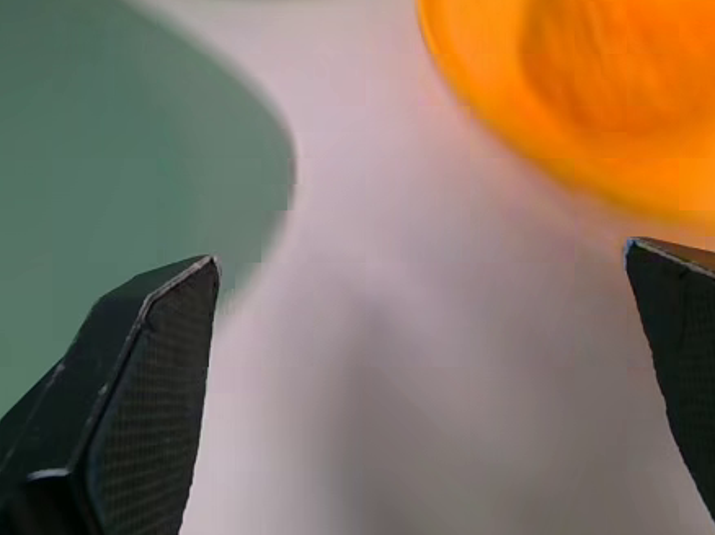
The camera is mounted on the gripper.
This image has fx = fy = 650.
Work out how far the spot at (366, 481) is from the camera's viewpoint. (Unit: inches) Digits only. 5.5
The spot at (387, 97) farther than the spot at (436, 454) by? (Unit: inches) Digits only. 2.4
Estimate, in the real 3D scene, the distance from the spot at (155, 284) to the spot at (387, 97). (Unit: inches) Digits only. 5.5
